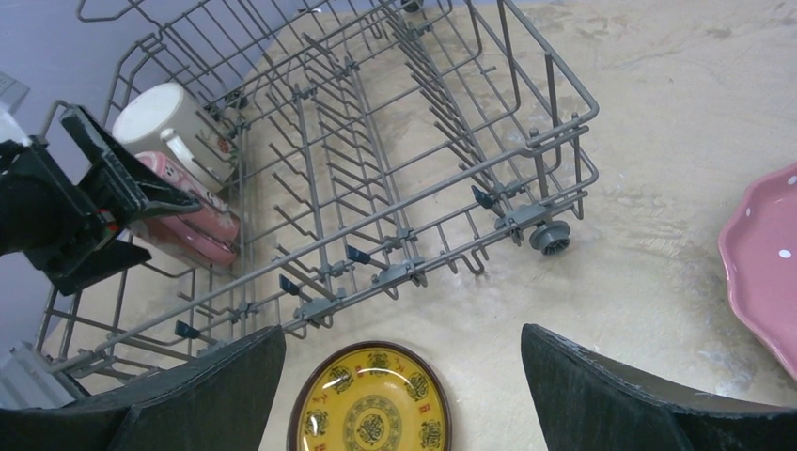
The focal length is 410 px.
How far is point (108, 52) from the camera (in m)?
0.58
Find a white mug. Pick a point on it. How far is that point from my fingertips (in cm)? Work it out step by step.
Where the fingertips would meet: pixel (399, 331), depth: about 14.6 cm
White mug: pixel (164, 124), depth: about 46.9 cm
Forward = object depth - fingertip depth = 46.9 - 14.6 = 32.3 cm
Right of the fingertips: about -27.7 cm
Down from the fingertips: about -15.9 cm
Straight-line distance = sqrt(forward^2 + right^2 + down^2) = sqrt(32.3^2 + (-27.7)^2 + (-15.9)^2) = 45.4 cm
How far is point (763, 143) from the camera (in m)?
0.36
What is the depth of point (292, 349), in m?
0.42
